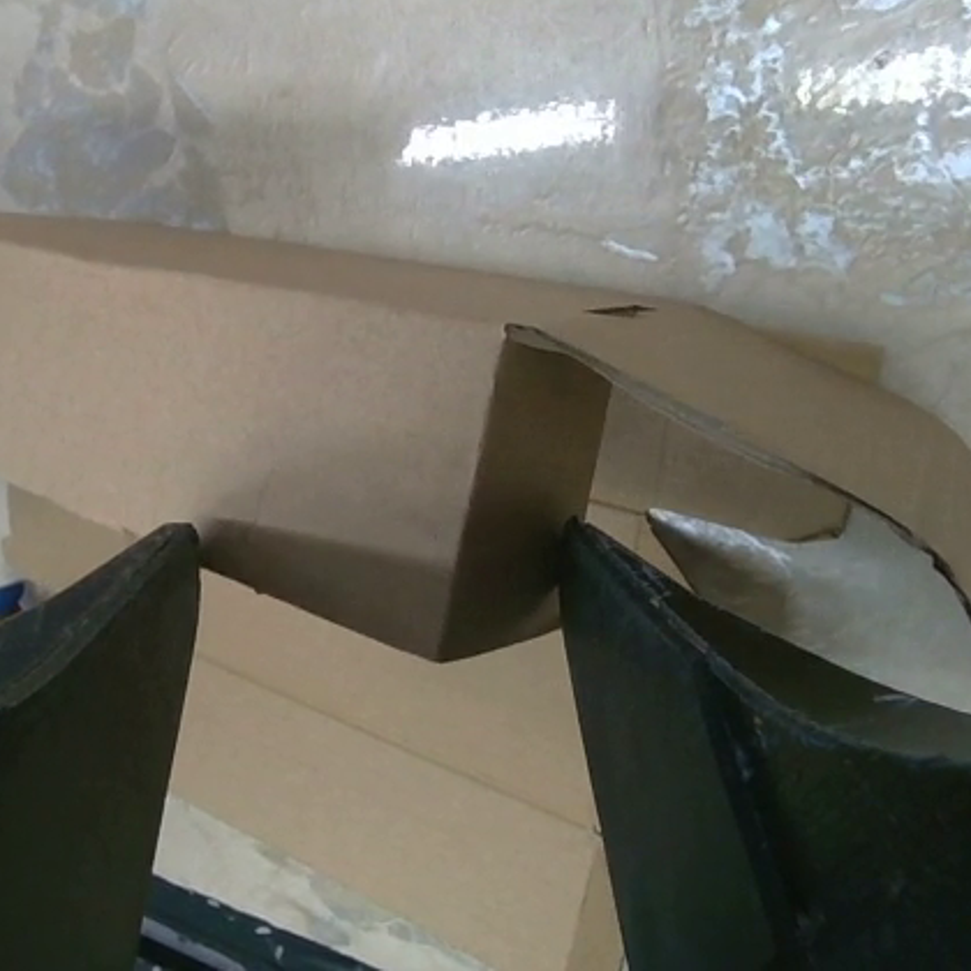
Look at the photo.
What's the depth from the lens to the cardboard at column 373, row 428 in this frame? 0.130 meters
